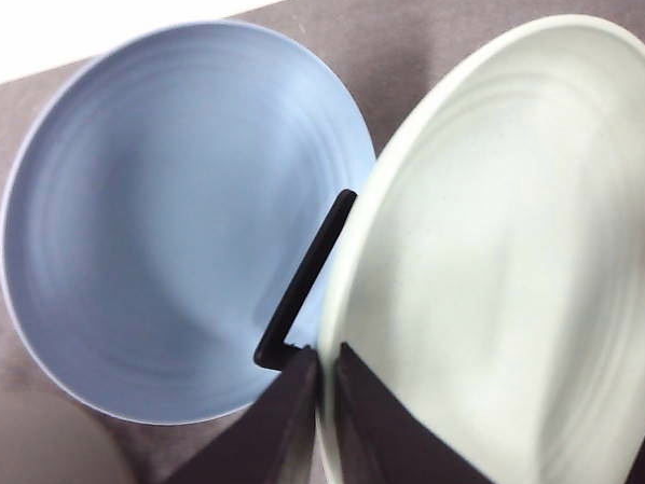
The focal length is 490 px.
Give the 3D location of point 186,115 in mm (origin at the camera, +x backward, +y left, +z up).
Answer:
(-235, 65, 60)

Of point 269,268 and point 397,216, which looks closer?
point 397,216

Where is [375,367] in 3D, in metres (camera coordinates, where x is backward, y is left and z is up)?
(-0.138, -0.015, -0.035)

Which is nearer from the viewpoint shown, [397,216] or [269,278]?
[397,216]

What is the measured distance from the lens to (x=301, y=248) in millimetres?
290

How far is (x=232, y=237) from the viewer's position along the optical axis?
27.3 cm

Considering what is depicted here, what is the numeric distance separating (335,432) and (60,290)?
15.8 centimetres

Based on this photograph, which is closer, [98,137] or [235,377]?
[98,137]

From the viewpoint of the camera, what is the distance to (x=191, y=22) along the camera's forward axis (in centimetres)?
20.6

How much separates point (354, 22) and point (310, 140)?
6.65 inches

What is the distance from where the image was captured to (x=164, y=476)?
338 millimetres

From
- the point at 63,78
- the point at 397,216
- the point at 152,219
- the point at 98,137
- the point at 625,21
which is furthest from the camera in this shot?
the point at 63,78

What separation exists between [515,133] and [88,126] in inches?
6.54

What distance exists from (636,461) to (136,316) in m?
0.25

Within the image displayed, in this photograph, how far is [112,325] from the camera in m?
0.24

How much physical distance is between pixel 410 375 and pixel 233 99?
0.16 meters

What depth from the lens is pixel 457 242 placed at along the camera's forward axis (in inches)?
6.07

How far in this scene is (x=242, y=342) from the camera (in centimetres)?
28.8

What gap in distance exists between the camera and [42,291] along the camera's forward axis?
20.8 centimetres

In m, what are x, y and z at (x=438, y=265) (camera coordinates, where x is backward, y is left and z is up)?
(-0.151, -0.036, -0.007)

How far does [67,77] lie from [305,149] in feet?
1.26

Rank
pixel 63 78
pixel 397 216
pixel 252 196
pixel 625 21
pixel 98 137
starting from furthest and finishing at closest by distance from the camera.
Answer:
pixel 63 78
pixel 625 21
pixel 252 196
pixel 98 137
pixel 397 216

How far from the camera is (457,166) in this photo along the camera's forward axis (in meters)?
0.15
